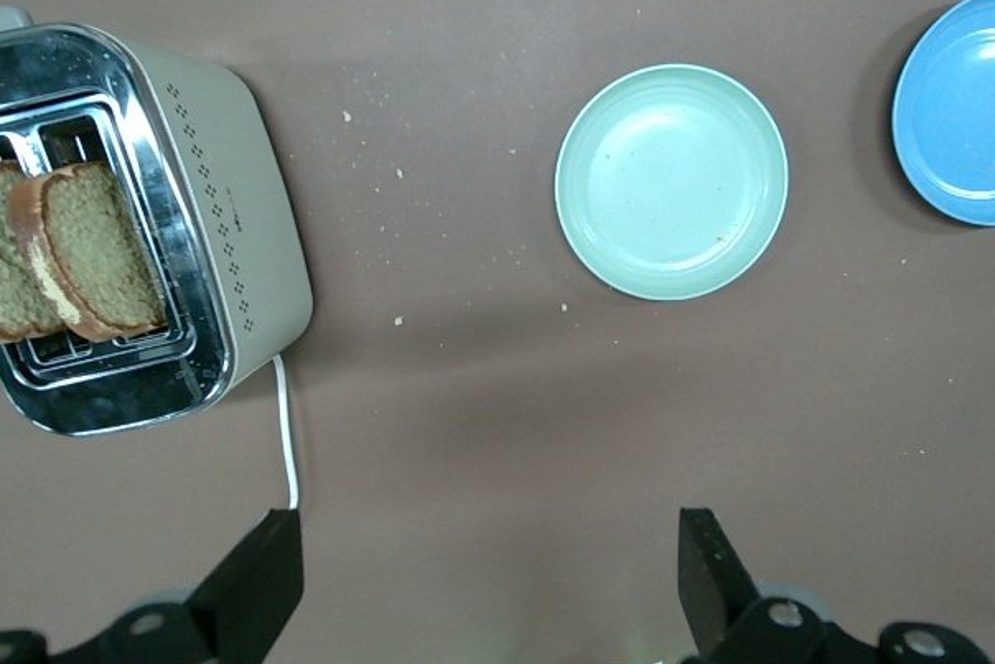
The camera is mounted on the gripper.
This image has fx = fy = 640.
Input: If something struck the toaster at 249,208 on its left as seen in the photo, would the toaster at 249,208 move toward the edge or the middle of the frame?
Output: The middle.
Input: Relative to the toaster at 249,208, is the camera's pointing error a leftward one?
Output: No.
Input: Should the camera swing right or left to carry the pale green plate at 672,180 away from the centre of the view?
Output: Left.
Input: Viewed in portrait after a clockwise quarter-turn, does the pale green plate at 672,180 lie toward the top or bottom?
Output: Bottom.
